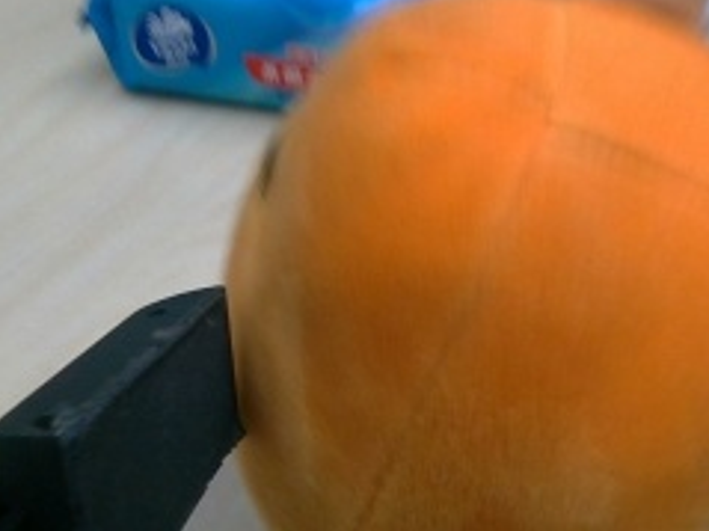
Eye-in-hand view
* **camera-nearest of the point at (241, 1) and the point at (627, 298):** the point at (627, 298)
* **lens-to-point at (532, 520) distance:** 0.071 m
* **lens-to-point at (425, 197) distance:** 0.066 m
